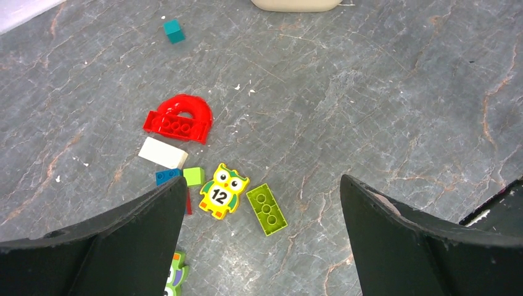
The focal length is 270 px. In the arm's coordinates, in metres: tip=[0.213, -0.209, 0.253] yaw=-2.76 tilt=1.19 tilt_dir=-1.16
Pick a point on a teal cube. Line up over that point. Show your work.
Teal cube: at (171, 26)
Where the gripper would land: (275, 212)
Offset right in the picture ≈ -0.167 m
Offset up in the picture ≈ 0.305 m
Picture right, in the arm's axes = (cos(yaw), sin(yaw)) = (cos(-2.76), sin(-2.76)) = (-0.928, -0.372)
Picture up, in the arm's axes = (-sin(yaw), cos(yaw)) = (0.372, -0.928)
Move = offset right × picture right + offset up × picture up = -0.167 × (-0.928, -0.372) + 0.305 × (0.372, -0.928) = (0.268, -0.221) m
Goal = tip + move = (0.213, -0.209) + (0.268, -0.221) = (0.481, -0.430) m
Length of the move = √(0.268² + (-0.221)²) = 0.347 m
Lined up before the move (within 0.02 m)? 0.347 ≥ 0.02, so no
